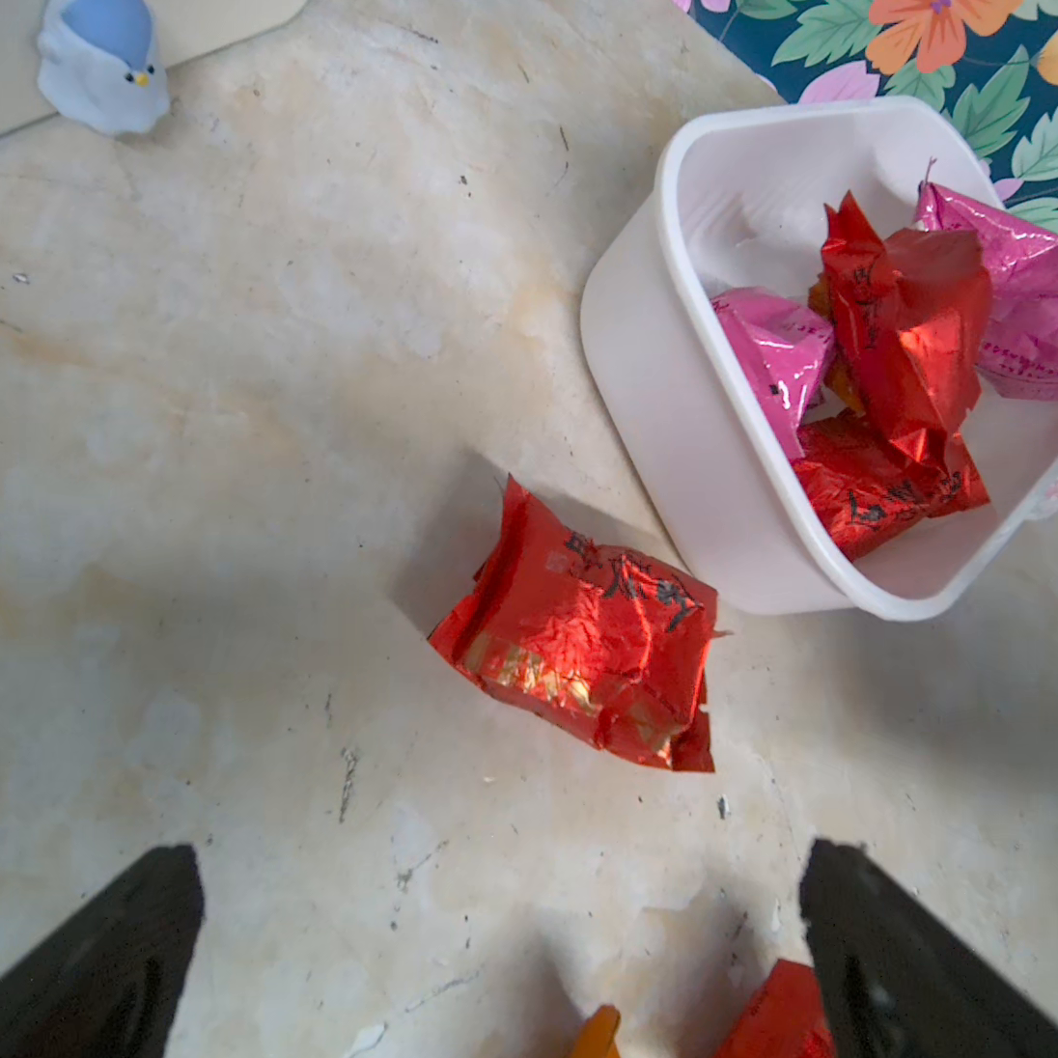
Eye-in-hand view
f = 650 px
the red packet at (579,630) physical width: 7.0 centimetres
